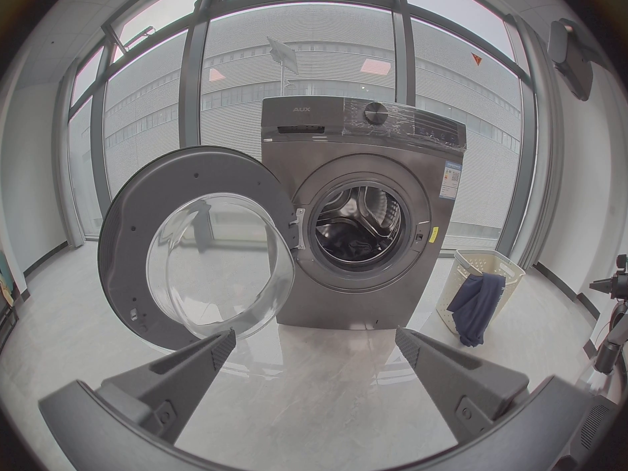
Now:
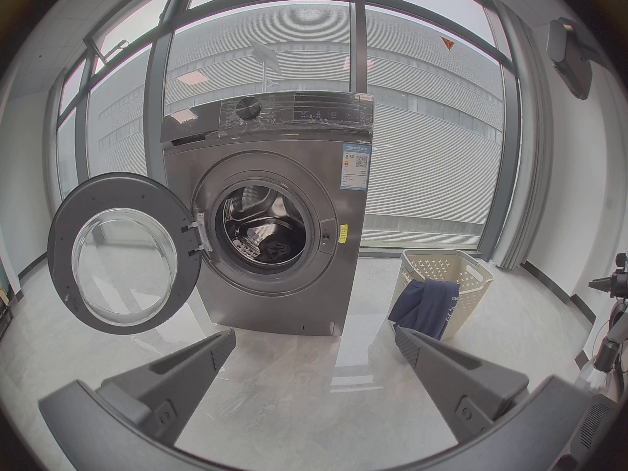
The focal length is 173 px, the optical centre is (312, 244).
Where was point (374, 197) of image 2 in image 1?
hidden
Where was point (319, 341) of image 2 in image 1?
[387, 334]
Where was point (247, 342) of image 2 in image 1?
[319, 340]
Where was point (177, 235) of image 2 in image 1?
[285, 231]
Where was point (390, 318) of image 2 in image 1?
[449, 309]
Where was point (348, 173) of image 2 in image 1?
[446, 185]
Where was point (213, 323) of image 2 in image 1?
[277, 323]
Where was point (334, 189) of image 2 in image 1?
[434, 196]
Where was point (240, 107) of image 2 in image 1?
[368, 109]
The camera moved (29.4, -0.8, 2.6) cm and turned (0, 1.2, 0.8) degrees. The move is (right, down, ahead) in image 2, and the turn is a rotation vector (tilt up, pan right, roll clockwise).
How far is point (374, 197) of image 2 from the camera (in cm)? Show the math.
Match in image 1: hidden, so can't triangulate
Depth by eye: about 120.6 cm
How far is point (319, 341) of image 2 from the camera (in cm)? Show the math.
Match in image 1: (387, 334)
Lens distortion: too large to triangulate
Depth by eye: about 66.7 cm
